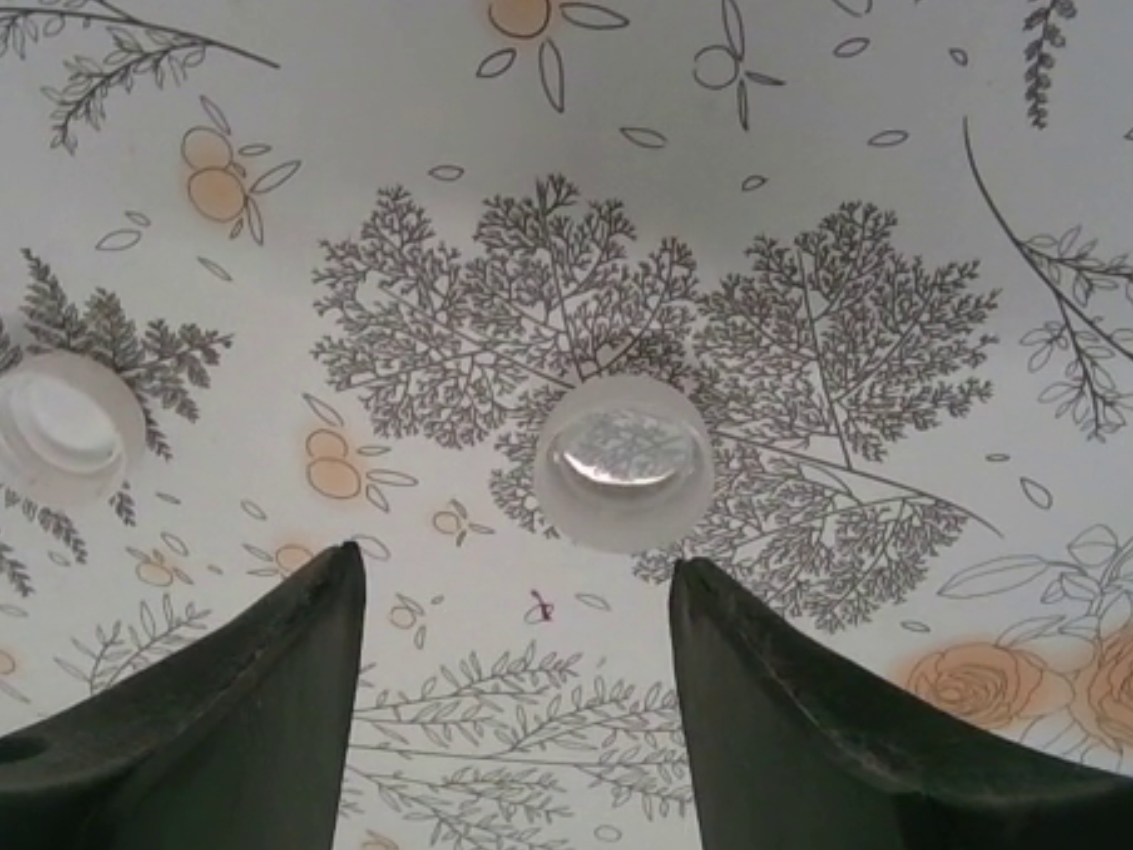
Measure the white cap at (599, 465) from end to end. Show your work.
True size ≈ 3.4 cm
Endpoints: (535, 465), (713, 465)
Apparent size = 713 - 535 = 178 px
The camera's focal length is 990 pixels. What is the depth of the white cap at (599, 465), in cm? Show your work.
Distance = focal length × true size / apparent size = 990 × 3.4 / 178 = 18.9 cm
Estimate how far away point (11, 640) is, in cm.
23.6
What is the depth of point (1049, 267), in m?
0.162
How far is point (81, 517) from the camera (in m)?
0.214
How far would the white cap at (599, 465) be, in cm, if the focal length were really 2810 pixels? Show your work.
Distance = focal length × true size / apparent size = 2810 × 3.4 / 178 = 53.7 cm
